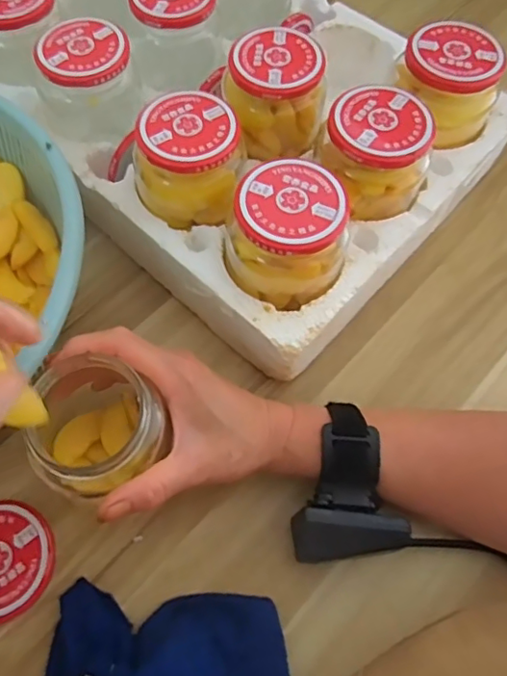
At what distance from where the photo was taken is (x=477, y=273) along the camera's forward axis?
0.49 m

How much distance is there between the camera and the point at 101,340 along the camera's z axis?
32.7 cm

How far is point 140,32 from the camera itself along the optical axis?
0.46m

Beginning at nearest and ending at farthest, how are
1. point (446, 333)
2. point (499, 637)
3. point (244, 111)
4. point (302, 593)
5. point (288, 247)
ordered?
1. point (499, 637)
2. point (288, 247)
3. point (302, 593)
4. point (244, 111)
5. point (446, 333)

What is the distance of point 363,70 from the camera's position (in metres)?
0.53

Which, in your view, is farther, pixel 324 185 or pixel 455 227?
pixel 455 227

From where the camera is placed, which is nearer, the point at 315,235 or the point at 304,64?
the point at 315,235

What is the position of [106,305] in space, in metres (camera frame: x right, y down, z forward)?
(-0.121, -0.027, 0.455)

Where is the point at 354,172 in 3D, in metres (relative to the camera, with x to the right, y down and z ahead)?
(0.071, -0.118, 0.394)

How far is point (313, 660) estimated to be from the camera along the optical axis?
374 mm

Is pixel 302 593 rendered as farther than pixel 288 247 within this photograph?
Yes

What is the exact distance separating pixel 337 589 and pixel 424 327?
0.679 ft

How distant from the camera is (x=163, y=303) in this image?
460 millimetres

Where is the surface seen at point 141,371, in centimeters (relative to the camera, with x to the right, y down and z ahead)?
(-6.6, 1.9, 33.3)

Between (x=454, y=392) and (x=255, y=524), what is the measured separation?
18.1cm

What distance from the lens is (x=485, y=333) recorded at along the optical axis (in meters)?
0.47

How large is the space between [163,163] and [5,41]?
8.46 inches

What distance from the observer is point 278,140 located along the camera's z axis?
437mm

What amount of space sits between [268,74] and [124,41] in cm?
11.4

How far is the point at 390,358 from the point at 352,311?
47mm

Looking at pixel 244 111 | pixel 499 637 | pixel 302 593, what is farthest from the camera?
pixel 244 111

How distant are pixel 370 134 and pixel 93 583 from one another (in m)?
0.35

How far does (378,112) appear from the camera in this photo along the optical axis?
38.1 cm
